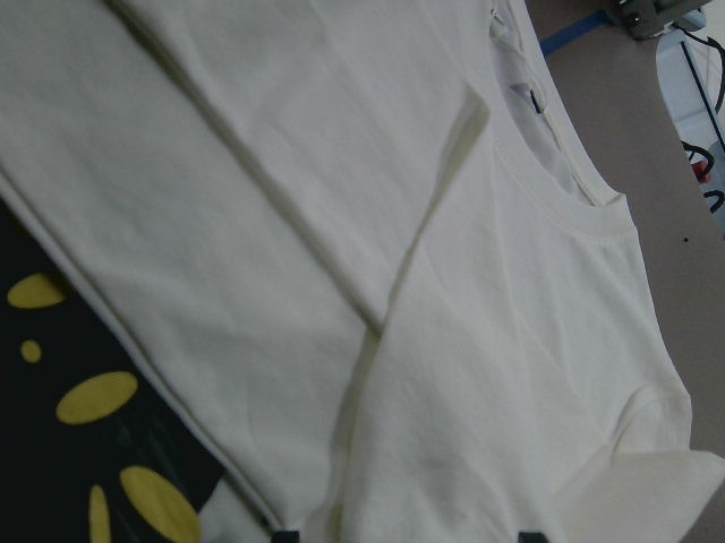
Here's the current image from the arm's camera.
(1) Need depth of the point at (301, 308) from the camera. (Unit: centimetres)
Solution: Approximately 17.6 cm
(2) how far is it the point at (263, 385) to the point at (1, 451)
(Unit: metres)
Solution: Approximately 0.067 m
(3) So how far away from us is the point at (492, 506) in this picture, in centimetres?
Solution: Approximately 18.1 cm
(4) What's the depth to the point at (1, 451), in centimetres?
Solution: Approximately 11.9 cm
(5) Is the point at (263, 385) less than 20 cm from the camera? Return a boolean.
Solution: True
